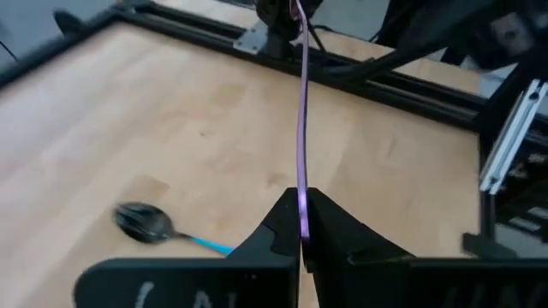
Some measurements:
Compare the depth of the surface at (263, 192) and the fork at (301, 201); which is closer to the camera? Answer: the fork at (301, 201)
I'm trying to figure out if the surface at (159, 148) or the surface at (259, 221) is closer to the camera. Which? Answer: the surface at (259, 221)
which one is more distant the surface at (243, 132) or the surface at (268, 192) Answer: the surface at (243, 132)
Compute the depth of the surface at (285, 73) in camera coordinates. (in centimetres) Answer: about 50.2 centimeters
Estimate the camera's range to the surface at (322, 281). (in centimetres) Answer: about 7.9 centimeters
